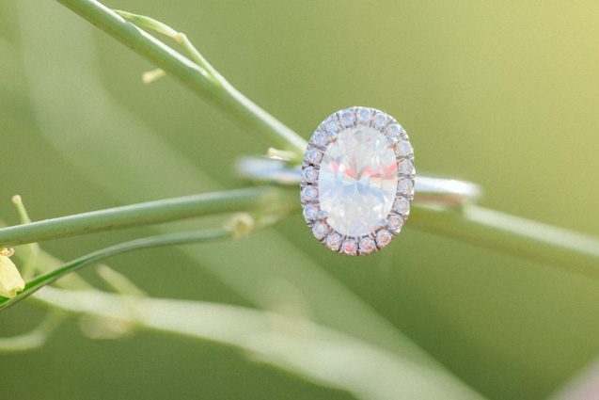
1. What's the straight distance from the ring setting @ (x=356, y=181) over to the silver ring band @ (x=420, y=190)?
0.7 centimeters.
2. Before I do anything, I need to know how wide the silver ring band is.
0.2 centimeters.
3. How wide is the ring setting from the gripper's point of view?
0.8 centimeters.
4. How long is the silver ring band in reality?
A. 2.0 centimeters
B. 0.9 centimeters
C. 4.2 centimeters
A
5. How far off is the center stone from whoever took this picture?
A. 4.5 centimeters
B. 2.3 centimeters
C. 1.1 centimeters
D. 9.1 centimeters
D
